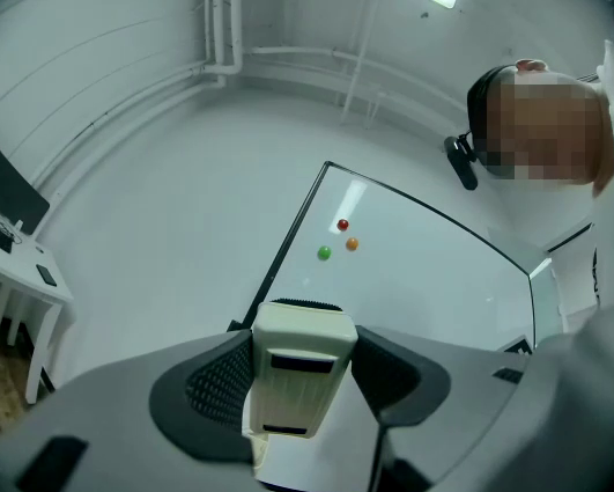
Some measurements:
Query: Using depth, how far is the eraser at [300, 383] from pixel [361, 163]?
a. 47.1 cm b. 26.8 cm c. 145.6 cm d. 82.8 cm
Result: c
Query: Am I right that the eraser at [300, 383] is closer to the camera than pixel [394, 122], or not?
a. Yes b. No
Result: a
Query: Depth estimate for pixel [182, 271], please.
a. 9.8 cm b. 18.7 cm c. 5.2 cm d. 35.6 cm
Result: d
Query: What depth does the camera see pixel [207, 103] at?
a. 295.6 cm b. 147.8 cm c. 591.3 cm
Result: b
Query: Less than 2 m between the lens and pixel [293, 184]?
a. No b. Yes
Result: b
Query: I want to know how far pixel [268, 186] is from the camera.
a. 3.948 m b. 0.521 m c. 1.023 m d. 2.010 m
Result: c
